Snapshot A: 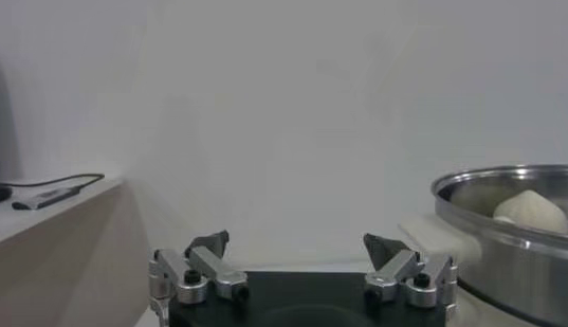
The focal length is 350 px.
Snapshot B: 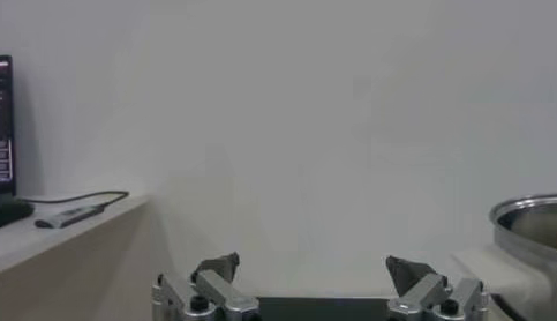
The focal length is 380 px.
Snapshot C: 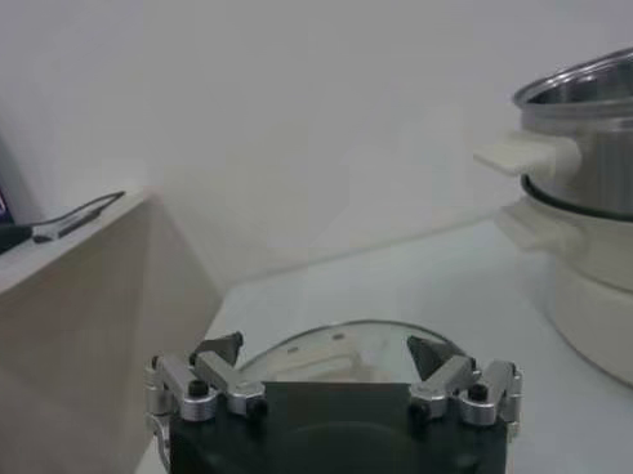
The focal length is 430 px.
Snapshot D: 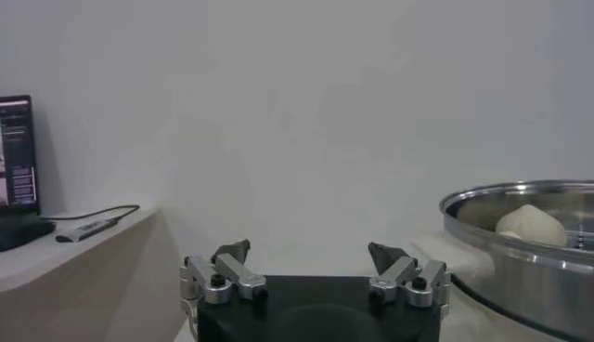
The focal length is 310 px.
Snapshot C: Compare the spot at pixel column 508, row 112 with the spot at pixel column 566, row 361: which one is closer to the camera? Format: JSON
{"value": "spot at pixel column 566, row 361"}
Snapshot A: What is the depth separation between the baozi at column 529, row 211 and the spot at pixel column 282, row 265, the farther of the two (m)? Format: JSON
{"value_m": 0.30}
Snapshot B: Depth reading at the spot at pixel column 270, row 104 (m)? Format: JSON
{"value_m": 0.67}
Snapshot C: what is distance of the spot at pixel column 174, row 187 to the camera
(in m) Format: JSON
{"value_m": 0.70}
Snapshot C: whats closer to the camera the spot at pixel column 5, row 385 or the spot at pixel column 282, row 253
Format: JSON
{"value": "spot at pixel column 282, row 253"}
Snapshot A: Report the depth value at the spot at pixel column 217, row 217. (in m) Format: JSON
{"value_m": 0.69}
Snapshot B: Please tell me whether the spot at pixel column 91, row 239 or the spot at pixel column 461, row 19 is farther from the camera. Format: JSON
{"value": "spot at pixel column 91, row 239"}
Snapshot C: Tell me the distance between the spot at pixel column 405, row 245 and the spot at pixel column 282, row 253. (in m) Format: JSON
{"value_m": 0.21}
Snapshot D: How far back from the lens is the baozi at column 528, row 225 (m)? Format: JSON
{"value_m": 0.39}
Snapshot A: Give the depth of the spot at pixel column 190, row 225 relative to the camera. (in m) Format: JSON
{"value_m": 0.70}
